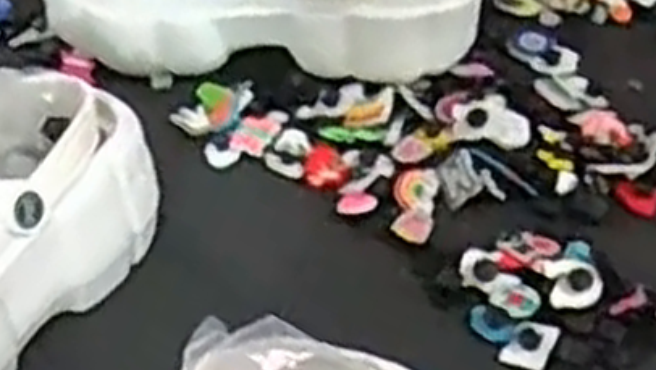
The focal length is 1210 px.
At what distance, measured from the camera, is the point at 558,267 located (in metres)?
0.57

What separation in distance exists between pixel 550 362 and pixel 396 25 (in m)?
0.22

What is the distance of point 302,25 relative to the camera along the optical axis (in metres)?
0.69

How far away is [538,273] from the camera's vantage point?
1.876ft

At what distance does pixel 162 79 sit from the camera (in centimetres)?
71.4

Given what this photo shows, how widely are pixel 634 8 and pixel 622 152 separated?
5.95 inches

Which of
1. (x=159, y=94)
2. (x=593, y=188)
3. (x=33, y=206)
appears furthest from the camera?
(x=159, y=94)

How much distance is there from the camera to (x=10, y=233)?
0.52 metres

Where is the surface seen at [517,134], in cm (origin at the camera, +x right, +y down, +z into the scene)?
(10.2, -2.7, 65.6)

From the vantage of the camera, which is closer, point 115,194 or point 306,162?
point 115,194

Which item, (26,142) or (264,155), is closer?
(26,142)

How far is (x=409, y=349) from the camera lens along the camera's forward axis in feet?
1.82

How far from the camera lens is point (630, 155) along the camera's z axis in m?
0.64

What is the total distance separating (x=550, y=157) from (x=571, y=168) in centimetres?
1.5

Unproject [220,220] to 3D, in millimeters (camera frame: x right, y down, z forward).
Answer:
(-56, 18, 632)

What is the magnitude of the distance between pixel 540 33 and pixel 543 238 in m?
0.19

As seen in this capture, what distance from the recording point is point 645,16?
752mm

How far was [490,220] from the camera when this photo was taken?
617 mm

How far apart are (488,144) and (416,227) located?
0.08 meters

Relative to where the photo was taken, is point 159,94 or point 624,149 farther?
point 159,94

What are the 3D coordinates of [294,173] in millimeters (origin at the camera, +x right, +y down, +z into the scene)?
(-18, -6, 646)

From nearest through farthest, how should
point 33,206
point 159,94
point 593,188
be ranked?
point 33,206, point 593,188, point 159,94

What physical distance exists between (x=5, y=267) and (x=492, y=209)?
247 millimetres
